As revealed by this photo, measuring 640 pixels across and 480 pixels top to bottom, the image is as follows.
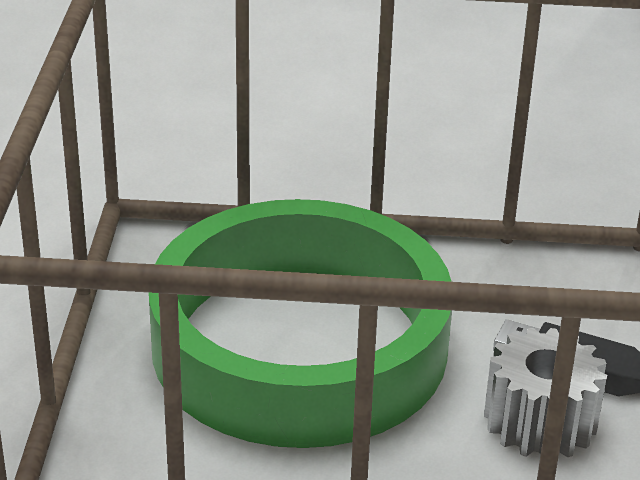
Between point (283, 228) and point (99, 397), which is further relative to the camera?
point (283, 228)

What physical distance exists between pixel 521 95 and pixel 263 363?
0.424 ft

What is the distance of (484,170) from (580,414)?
149mm

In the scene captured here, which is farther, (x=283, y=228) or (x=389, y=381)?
(x=283, y=228)

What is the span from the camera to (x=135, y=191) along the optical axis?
53.4 centimetres

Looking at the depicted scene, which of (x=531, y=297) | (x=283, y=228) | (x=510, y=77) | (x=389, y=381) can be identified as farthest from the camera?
(x=510, y=77)

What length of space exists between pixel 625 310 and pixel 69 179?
0.189m

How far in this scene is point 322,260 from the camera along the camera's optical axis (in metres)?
0.492

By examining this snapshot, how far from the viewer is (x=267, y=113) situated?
580 millimetres

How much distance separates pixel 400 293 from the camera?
330mm

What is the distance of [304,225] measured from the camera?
1.591ft

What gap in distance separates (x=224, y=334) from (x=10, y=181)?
0.407 ft

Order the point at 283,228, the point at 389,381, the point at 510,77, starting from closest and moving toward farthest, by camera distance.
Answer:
the point at 389,381
the point at 283,228
the point at 510,77

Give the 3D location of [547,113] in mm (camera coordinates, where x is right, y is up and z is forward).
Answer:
(91, 50, 586)

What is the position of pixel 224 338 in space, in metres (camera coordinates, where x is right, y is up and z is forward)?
(-0.030, -0.031, 0.467)

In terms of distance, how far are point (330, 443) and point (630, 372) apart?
0.095 meters

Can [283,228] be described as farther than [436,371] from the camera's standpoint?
Yes

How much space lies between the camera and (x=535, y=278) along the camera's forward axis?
49.7 cm

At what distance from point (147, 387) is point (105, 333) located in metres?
0.030

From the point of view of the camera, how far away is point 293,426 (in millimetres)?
423

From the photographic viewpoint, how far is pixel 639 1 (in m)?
0.455

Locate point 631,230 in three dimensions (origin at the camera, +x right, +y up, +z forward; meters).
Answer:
(0.108, 0.003, 0.508)

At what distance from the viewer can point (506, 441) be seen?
0.429 meters
